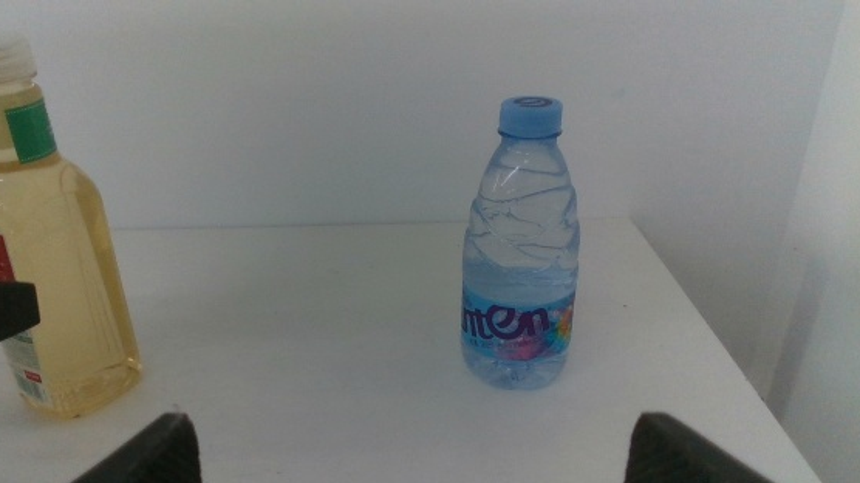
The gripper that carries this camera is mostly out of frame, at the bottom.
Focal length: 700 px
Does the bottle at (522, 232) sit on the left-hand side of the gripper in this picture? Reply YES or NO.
NO
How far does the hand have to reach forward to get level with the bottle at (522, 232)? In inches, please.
9.9in
